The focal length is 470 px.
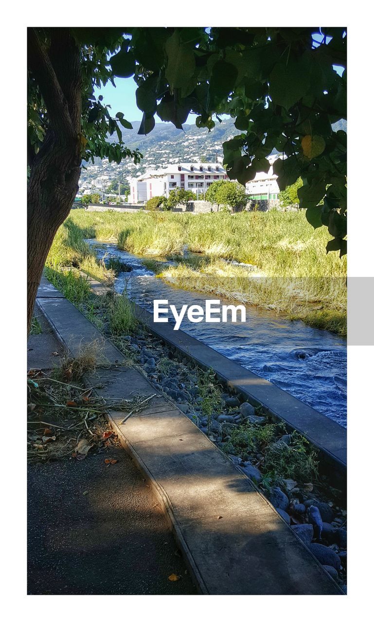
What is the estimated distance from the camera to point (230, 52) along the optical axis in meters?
0.86

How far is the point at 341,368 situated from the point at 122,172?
5.07 meters

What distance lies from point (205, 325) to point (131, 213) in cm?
1312

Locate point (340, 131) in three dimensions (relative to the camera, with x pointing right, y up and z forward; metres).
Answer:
(0.42, 0.49, 1.27)

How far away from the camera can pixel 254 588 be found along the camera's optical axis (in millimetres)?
1227

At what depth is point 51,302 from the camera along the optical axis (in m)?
5.15

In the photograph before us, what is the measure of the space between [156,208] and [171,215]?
170 cm

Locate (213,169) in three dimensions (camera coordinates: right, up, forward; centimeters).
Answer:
(86, 467, 1537)

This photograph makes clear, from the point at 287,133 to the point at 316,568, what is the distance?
1.21 m

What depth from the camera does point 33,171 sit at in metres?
1.78

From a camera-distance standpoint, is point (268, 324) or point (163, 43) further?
point (268, 324)

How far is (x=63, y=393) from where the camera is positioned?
2.69 metres

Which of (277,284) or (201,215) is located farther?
(201,215)

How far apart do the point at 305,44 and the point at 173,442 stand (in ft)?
5.30

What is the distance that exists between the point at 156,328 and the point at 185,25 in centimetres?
428

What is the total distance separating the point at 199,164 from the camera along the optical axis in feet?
45.4

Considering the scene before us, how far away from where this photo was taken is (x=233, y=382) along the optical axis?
10.8 ft

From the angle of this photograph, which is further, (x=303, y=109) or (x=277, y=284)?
(x=277, y=284)

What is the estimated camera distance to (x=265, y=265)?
8.05m

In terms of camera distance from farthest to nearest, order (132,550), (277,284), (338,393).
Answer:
(277,284) > (338,393) > (132,550)

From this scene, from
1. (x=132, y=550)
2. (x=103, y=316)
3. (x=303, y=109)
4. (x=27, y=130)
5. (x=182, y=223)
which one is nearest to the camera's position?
(x=303, y=109)

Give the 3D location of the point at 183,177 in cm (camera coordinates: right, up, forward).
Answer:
(-13, 456, 1590)

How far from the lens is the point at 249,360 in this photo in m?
4.21
